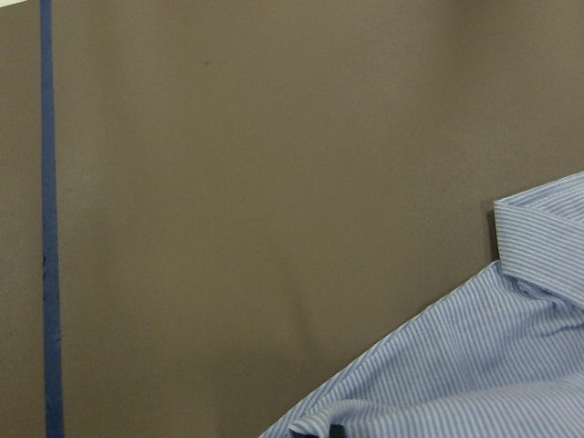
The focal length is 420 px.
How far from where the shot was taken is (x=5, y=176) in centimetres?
28.8

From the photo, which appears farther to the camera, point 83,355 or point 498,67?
point 498,67

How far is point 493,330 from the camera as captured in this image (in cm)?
22.1

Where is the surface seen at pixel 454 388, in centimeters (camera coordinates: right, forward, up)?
(8.2, 21.4, -8.4)

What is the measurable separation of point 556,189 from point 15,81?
38.0cm

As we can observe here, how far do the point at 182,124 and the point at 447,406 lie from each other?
0.755 ft

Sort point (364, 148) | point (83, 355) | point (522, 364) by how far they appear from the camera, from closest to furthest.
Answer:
point (522, 364)
point (83, 355)
point (364, 148)

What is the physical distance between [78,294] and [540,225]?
0.884 feet

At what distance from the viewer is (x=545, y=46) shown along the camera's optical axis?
0.934 ft

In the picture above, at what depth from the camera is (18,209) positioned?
277 millimetres

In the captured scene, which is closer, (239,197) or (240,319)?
(240,319)

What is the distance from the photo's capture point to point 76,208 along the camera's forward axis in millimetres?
273

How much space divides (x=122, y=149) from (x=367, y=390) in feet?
0.708

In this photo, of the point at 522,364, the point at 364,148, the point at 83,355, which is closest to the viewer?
the point at 522,364

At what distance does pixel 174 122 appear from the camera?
0.291 m

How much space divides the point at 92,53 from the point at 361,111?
0.209 m

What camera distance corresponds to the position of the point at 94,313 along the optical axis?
0.807 feet

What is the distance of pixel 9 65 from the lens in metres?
0.325

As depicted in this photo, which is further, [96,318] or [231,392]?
[96,318]

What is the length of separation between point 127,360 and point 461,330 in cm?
18.2

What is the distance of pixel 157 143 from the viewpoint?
286 millimetres

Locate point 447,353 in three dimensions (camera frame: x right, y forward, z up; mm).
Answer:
(80, 219, -68)

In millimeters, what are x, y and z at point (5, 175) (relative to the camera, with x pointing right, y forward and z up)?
(-196, 288, 31)
